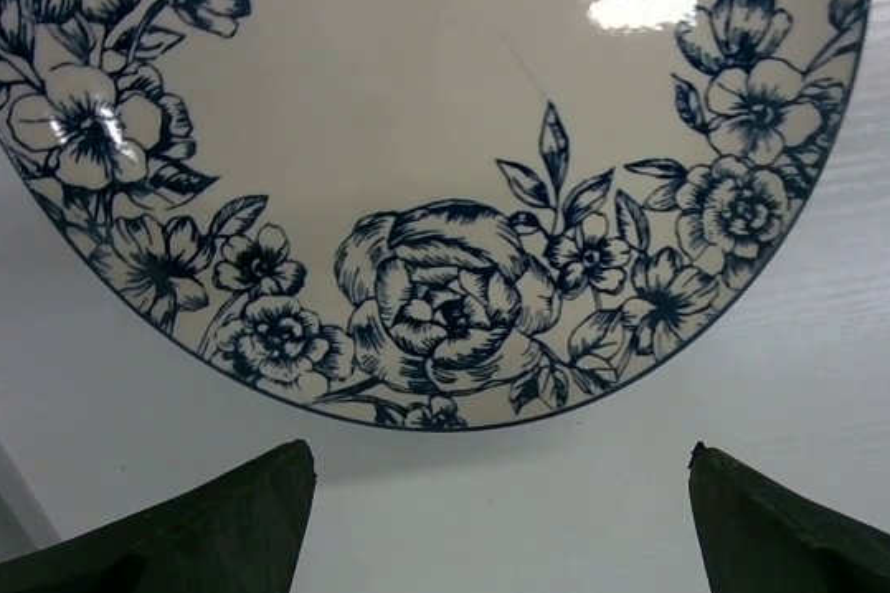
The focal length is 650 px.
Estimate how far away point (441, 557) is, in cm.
26.4
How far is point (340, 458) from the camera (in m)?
0.238
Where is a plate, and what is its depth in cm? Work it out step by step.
Location: (433, 205)
Endpoints: (42, 206), (801, 206)
Size in the image = 801 - 42 = 759 px
Real size ≈ 20.4 cm
Depth = focal length · real size / size in the image = 650 · 20.4 / 759 = 17.5 cm
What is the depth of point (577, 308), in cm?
20.5
